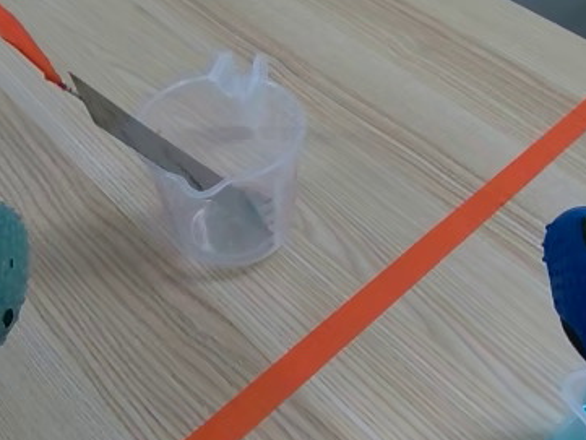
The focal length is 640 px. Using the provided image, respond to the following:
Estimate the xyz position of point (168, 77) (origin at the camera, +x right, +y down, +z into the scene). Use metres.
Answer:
(-0.097, -0.112, 0.508)

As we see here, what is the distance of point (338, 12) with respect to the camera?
0.559 meters

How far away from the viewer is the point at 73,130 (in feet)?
1.551

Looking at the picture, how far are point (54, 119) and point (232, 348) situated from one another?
23.5 centimetres

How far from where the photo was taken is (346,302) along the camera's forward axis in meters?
0.378

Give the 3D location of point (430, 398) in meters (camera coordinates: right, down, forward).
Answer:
(0.075, 0.096, 0.339)

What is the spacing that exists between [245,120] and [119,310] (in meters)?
0.139

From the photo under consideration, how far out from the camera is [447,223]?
0.412 metres

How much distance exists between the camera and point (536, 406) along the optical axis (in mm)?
333

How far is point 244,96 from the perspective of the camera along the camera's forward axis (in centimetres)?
38.6

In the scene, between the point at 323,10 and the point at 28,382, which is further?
the point at 323,10

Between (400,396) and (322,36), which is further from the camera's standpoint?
(322,36)

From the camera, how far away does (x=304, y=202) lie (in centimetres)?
42.7

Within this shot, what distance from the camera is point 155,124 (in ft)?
1.205

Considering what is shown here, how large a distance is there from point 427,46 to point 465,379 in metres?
0.297

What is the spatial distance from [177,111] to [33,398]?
0.577 ft

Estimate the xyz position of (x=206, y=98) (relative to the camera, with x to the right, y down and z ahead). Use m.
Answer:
(-0.051, -0.073, 0.386)

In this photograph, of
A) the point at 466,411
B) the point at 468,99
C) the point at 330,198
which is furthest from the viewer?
the point at 468,99

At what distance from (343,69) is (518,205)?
0.183m

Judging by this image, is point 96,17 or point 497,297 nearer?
point 497,297

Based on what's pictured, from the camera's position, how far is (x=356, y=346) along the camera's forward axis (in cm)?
36.0

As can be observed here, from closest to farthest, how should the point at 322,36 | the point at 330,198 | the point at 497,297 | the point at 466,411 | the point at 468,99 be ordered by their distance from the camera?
the point at 466,411 < the point at 497,297 < the point at 330,198 < the point at 468,99 < the point at 322,36

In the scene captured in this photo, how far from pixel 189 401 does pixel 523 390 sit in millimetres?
181
